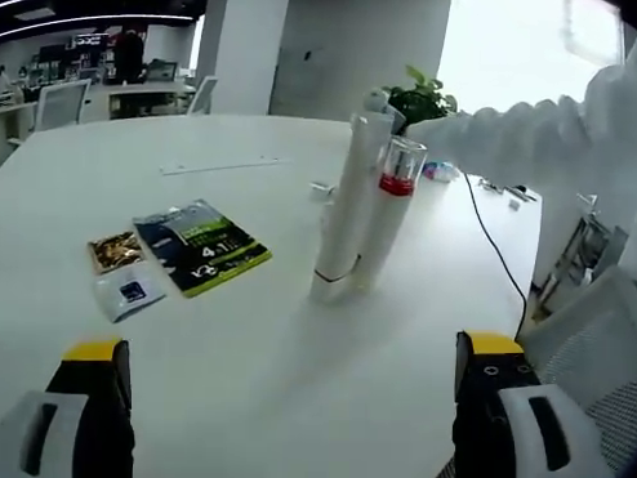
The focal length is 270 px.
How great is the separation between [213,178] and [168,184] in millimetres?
87

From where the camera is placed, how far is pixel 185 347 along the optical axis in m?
0.193

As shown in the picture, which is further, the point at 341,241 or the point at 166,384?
the point at 341,241

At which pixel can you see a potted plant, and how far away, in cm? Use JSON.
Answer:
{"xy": [423, 99], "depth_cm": 86.1}

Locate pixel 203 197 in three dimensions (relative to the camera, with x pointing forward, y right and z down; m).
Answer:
(0.399, -0.181, -0.063)

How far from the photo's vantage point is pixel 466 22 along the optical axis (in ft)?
5.334

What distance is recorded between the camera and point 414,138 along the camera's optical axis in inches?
14.24

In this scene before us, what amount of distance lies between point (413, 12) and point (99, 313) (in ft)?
10.210

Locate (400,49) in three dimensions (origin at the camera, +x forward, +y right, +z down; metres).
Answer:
(2.159, 0.874, -1.851)

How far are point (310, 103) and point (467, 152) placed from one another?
3248 mm

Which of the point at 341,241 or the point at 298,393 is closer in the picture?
the point at 298,393

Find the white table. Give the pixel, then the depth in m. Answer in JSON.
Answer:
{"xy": [262, 394], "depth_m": 0.180}

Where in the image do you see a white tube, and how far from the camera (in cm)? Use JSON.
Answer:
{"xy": [342, 208], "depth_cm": 22.0}

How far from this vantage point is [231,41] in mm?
2097

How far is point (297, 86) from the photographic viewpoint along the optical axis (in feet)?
10.431

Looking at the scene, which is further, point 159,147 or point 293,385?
point 159,147

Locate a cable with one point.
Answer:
(494,246)

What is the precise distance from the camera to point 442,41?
1.856 meters

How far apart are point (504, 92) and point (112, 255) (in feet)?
8.646

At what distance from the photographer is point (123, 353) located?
8.2cm

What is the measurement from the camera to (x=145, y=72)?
261.4 cm

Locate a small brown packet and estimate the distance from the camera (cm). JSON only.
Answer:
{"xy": [117, 250], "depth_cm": 25.2}

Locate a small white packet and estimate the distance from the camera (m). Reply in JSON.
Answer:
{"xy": [130, 291], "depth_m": 0.216}
